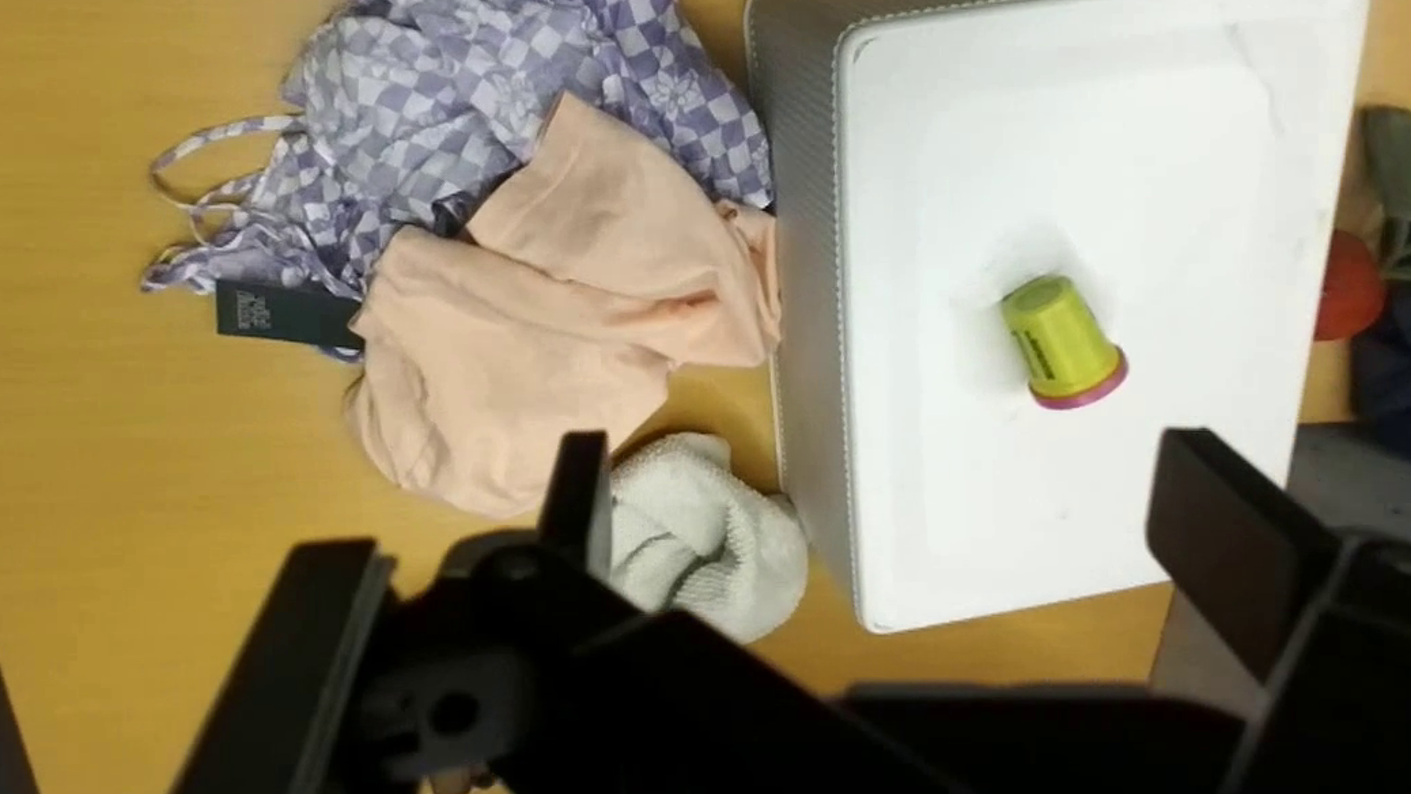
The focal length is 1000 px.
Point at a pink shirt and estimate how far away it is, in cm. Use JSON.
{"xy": [548, 322], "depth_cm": 55.4}
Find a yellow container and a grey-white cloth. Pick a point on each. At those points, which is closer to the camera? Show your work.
Yellow container: at (1062, 341), depth ≈ 48.5 cm
Grey-white cloth: at (711, 540), depth ≈ 68.0 cm
Depths: 48.5 < 68.0
Closer to the camera: yellow container
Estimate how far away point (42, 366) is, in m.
0.609
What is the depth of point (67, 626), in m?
0.683
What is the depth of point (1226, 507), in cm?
13.3
